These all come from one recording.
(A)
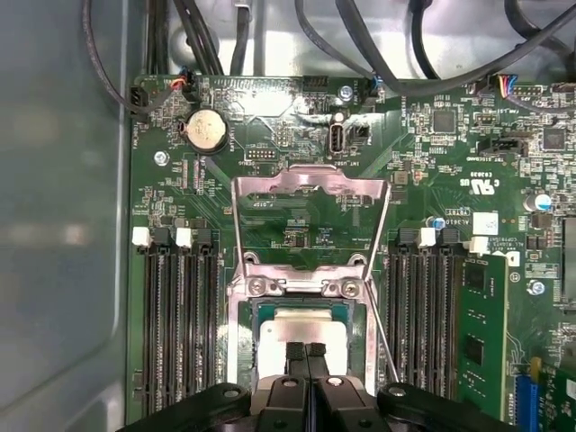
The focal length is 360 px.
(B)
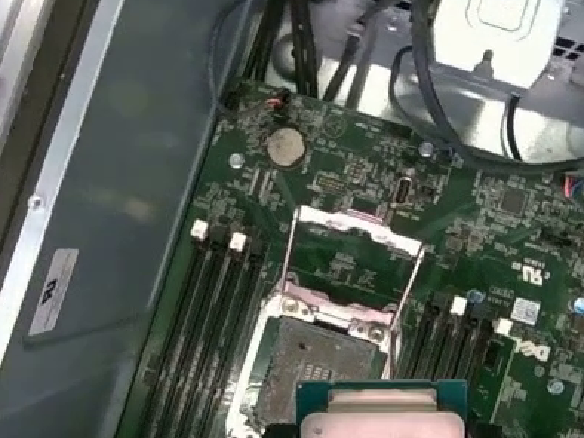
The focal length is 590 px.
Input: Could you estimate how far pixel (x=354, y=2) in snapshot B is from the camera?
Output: about 32.8 cm
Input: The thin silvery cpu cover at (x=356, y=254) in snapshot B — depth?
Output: about 30.7 cm
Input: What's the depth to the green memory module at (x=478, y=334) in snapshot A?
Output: about 16.2 cm
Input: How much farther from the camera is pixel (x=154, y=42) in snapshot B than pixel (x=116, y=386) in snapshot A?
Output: 4.0 cm
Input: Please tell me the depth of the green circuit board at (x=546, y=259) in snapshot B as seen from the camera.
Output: about 29.6 cm
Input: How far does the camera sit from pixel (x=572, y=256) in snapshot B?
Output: about 29.5 cm
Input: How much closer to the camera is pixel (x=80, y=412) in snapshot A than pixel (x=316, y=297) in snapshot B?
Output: 15.1 cm
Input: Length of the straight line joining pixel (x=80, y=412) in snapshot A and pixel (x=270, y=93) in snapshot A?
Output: about 17.0 cm
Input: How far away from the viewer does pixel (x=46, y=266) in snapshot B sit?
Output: about 20.0 cm
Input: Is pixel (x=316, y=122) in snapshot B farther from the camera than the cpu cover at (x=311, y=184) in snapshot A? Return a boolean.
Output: true
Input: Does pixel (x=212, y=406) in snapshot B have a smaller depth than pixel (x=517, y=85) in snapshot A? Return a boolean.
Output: false
